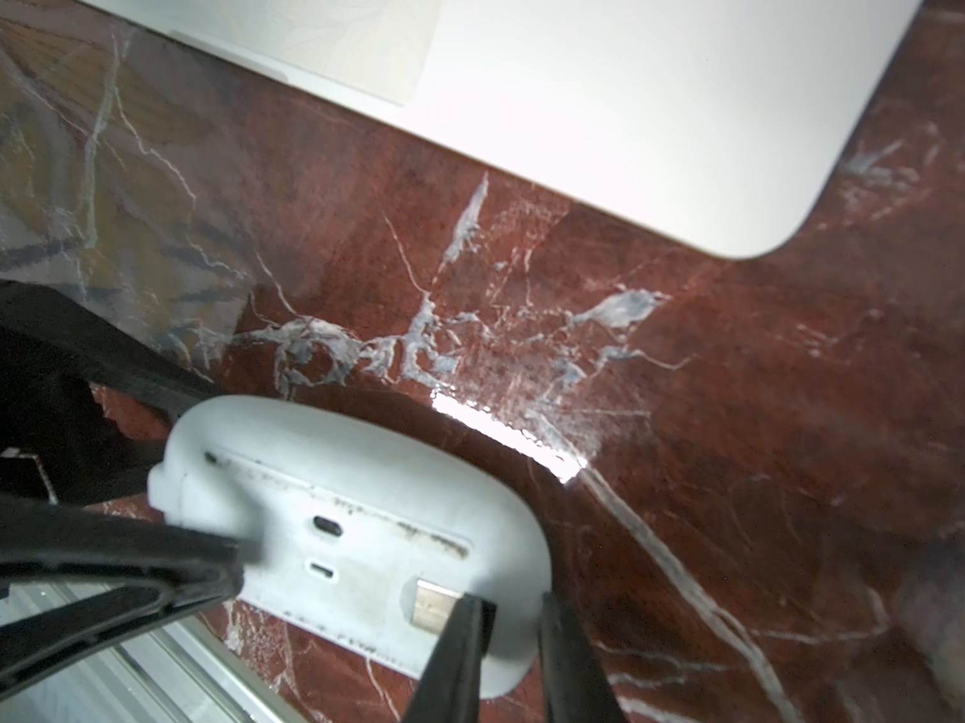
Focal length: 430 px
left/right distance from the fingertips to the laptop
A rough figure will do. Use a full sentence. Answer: Centering the tool tip on the laptop calls for a sideways translation of 3 centimetres to the right.
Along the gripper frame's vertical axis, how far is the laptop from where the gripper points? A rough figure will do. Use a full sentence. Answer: Looking through the wrist camera, the vertical separation between the gripper's forward line and the laptop is 9 centimetres up.
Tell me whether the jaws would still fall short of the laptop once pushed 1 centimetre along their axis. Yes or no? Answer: Yes
